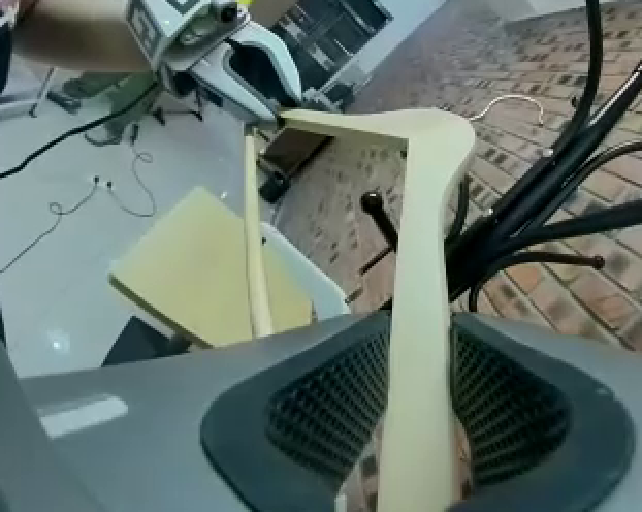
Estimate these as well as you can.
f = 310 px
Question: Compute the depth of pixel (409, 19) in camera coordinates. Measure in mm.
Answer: 3417mm

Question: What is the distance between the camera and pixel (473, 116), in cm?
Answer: 103.8cm

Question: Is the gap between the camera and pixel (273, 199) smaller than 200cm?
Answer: no

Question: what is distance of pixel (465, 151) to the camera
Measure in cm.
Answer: 14.2cm

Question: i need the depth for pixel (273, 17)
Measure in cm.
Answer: 237.0cm

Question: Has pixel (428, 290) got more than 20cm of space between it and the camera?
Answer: no

